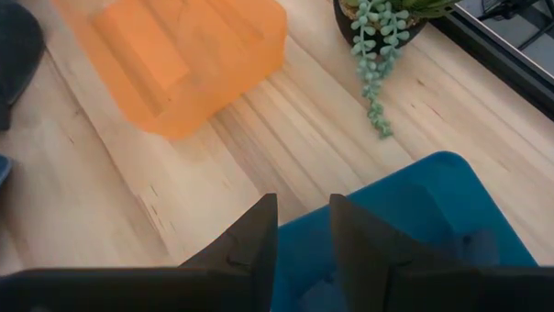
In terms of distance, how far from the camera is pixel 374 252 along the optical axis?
0.069 meters

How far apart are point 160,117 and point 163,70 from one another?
0.352ft

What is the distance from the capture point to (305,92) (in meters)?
0.338

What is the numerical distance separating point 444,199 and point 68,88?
0.456 metres

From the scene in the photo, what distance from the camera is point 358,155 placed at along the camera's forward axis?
0.311 metres

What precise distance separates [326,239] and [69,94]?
1.189 ft

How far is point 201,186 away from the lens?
0.321 m

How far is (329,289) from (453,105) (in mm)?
230

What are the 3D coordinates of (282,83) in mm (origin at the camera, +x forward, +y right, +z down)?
(345, 6, -85)

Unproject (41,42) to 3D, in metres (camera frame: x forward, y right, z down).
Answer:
(0.402, -0.320, -0.154)

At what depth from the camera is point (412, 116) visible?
316mm

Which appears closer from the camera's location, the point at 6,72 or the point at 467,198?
the point at 467,198

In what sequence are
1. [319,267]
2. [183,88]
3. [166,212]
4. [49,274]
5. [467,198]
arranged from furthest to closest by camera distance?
[183,88], [166,212], [319,267], [467,198], [49,274]

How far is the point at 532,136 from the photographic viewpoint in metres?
0.296

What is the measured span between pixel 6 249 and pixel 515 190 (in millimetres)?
535

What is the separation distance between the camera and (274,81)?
0.347 metres

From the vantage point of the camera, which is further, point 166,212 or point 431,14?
point 166,212

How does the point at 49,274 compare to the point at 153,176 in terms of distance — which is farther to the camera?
the point at 153,176

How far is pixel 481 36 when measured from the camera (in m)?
0.314

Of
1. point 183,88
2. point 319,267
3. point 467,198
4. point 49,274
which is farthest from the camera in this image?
point 183,88

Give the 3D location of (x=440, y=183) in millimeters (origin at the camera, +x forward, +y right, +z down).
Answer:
(266, 147, 25)

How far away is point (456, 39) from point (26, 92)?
535mm

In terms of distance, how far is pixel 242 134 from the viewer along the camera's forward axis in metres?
0.333
